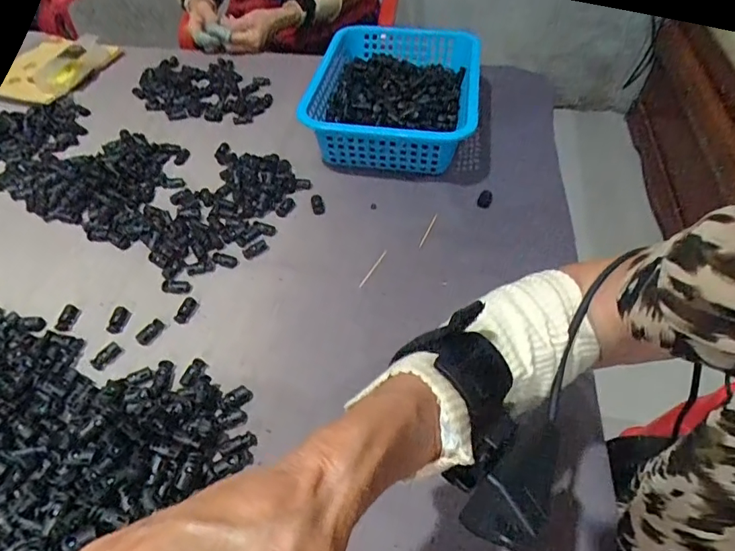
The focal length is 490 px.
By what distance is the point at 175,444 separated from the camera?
386mm

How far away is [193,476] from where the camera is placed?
37.3 centimetres

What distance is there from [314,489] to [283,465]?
0.047 ft

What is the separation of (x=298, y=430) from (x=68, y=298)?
11.19 inches

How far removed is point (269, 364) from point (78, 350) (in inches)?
7.28

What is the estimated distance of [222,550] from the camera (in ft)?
0.446

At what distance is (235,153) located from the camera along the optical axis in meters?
0.665

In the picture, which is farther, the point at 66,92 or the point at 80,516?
the point at 66,92

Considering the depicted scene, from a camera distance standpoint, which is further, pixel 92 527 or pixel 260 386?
pixel 260 386

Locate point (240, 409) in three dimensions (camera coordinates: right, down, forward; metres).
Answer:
(-0.110, 0.115, 0.422)

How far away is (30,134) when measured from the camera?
0.705 m

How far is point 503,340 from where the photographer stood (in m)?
0.257

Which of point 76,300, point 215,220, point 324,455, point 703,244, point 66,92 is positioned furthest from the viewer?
point 66,92

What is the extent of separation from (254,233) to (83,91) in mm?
471

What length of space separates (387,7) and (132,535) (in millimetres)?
1250

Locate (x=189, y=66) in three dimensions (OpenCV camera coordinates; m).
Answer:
(-0.306, -0.359, 0.839)

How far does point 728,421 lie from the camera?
22.9cm

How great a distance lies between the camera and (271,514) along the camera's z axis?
0.476 feet

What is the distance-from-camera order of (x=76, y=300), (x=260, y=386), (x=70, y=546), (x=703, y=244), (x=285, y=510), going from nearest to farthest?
(x=285, y=510)
(x=703, y=244)
(x=70, y=546)
(x=260, y=386)
(x=76, y=300)

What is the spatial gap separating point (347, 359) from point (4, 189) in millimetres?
514

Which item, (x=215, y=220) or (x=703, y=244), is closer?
(x=703, y=244)

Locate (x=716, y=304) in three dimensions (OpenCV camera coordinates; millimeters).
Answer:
(155, 13, 218)

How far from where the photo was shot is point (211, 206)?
1.964 ft
